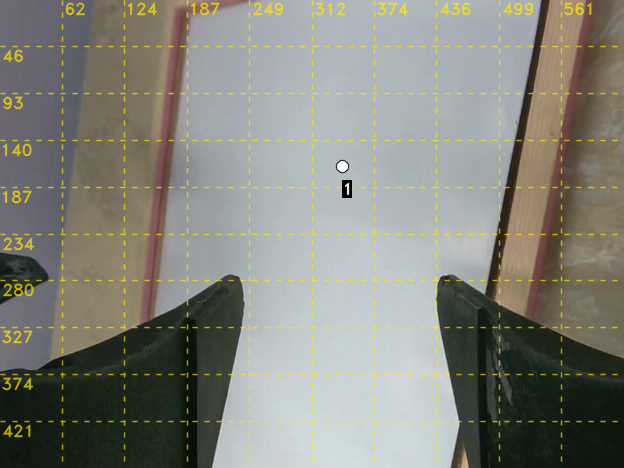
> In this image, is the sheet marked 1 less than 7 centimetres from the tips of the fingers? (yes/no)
No
